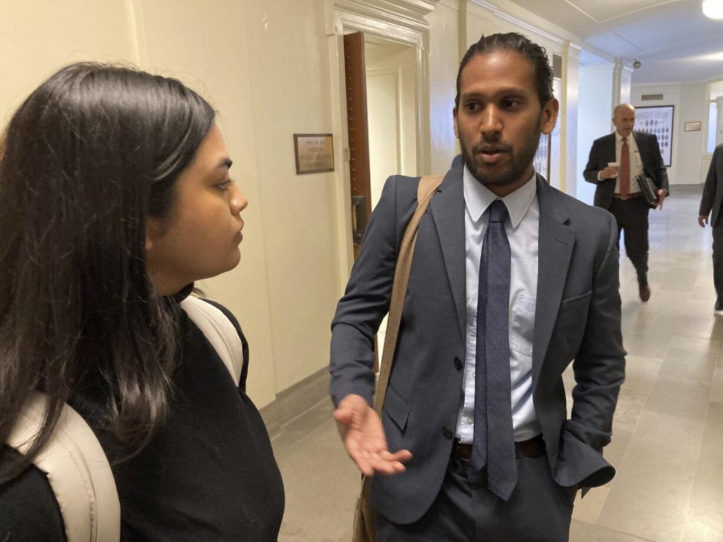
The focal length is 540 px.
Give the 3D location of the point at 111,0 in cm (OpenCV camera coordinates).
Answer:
(-106, -114, 229)

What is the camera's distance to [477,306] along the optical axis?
4.17ft

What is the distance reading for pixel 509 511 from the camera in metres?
1.29

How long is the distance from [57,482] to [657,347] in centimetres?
471

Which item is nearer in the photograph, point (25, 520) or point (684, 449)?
point (25, 520)

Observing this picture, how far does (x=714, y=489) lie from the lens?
2.65m

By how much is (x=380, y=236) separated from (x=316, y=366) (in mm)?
2503

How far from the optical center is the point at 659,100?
17031 mm

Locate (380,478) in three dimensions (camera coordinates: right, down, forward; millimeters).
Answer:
(46, 518, 1352)

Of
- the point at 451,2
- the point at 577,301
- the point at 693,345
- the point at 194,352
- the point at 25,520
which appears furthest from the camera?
the point at 451,2

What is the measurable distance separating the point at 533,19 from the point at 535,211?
6.69 m

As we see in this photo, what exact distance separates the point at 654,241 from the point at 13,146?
9.74m

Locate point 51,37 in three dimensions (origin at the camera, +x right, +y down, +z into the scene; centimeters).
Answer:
(-120, -90, 209)

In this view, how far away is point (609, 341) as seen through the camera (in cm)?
133

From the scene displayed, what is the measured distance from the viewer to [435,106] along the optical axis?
505 cm

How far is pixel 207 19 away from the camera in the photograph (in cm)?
268

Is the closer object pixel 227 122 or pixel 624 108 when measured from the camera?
pixel 227 122

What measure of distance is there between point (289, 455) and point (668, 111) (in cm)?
1824

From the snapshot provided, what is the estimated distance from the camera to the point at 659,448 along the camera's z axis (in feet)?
9.94

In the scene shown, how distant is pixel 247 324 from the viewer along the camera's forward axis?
10.0 ft

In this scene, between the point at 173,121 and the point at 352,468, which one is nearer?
the point at 173,121

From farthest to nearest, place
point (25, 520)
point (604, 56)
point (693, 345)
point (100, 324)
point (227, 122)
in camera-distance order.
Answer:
point (604, 56) → point (693, 345) → point (227, 122) → point (100, 324) → point (25, 520)

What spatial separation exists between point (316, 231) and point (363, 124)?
32.2 inches
